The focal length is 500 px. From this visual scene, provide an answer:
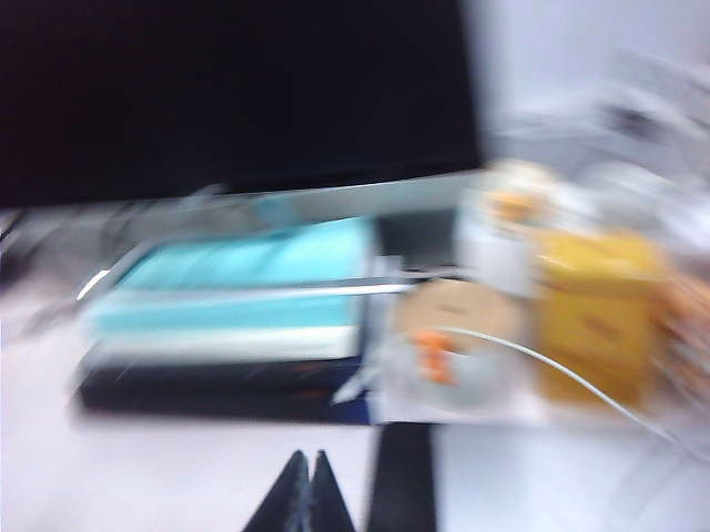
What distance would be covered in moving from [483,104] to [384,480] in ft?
1.00

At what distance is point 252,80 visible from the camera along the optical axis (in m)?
0.42

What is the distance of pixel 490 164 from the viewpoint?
0.43 m

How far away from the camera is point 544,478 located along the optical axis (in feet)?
1.15

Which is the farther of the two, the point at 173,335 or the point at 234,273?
the point at 234,273

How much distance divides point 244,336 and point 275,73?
0.750 ft

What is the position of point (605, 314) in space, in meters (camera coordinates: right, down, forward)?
(0.184, 0.038, 0.382)

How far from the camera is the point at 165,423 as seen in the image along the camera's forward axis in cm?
46.6

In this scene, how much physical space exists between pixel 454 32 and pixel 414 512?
0.35 metres

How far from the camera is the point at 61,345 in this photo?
23.71 inches

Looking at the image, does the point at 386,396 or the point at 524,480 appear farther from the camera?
the point at 386,396

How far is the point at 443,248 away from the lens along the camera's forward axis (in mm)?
659

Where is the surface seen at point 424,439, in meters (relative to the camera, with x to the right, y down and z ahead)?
(0.052, 0.145, 0.417)

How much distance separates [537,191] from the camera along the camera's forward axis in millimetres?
434

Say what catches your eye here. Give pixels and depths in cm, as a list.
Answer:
- monitor [222,89]: 42.5 cm
- yellow tin [600,316]: 38.4 cm

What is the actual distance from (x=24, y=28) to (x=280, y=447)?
0.41m

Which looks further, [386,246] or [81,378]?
[386,246]

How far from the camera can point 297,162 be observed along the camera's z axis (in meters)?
0.45
